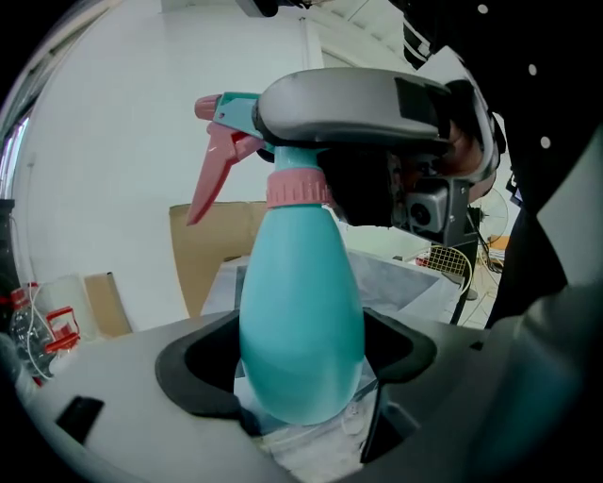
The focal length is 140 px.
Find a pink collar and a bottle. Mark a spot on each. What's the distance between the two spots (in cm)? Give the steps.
Pink collar: pixel (296, 188), depth ≈ 6.6 cm
Bottle: pixel (302, 321), depth ≈ 4.9 cm
Offset across the image ≈ 5.5 cm
Depth offset = 6.6 - 4.9 = 1.7 cm
Straight-line distance = sqrt(offset across the image^2 + depth offset^2) = sqrt(5.5^2 + 1.7^2) = 5.8 cm
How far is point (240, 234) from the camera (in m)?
0.524
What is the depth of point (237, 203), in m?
0.512
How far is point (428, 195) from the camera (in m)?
0.081
